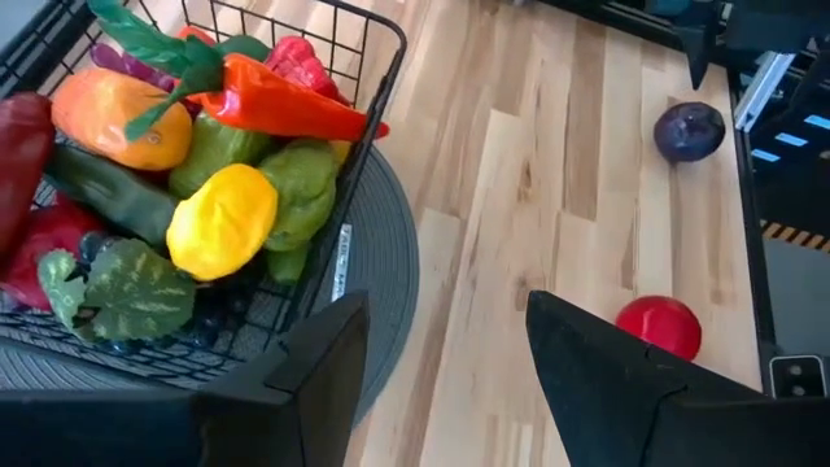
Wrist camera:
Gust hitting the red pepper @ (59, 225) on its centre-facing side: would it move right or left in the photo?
left
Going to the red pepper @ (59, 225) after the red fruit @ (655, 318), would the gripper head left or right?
left
